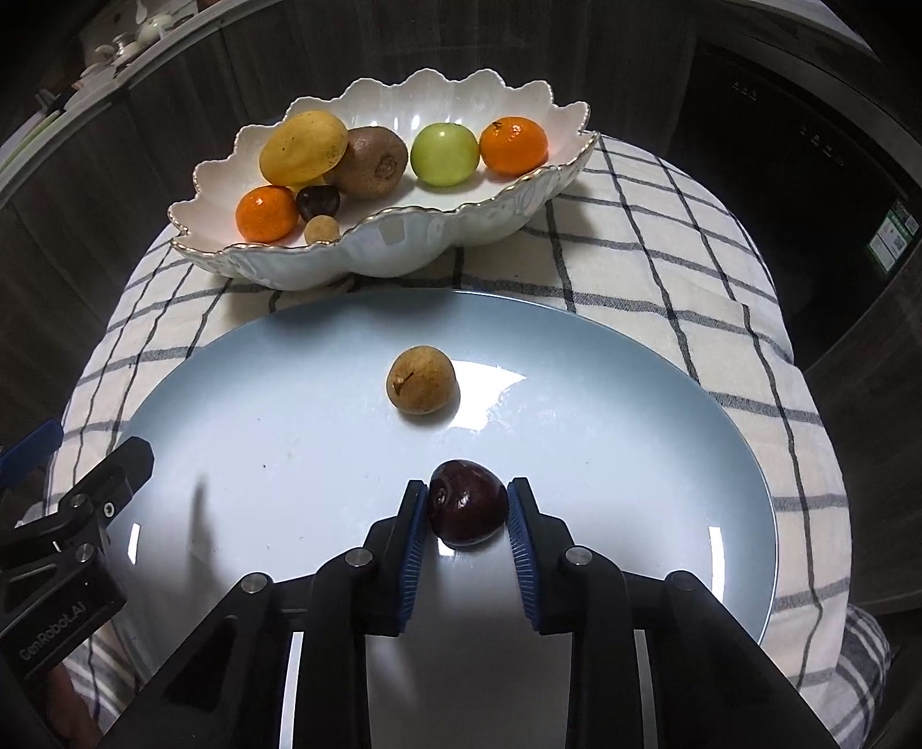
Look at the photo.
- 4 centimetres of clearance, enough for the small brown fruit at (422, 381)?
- Yes.
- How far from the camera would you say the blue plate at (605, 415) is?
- 14.1 centimetres.
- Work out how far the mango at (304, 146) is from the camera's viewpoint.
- 15.3 centimetres.
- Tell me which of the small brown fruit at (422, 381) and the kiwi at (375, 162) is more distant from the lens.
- The kiwi.
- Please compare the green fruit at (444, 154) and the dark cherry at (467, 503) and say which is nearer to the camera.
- The dark cherry.
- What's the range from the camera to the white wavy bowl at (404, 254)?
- 13.7 centimetres.
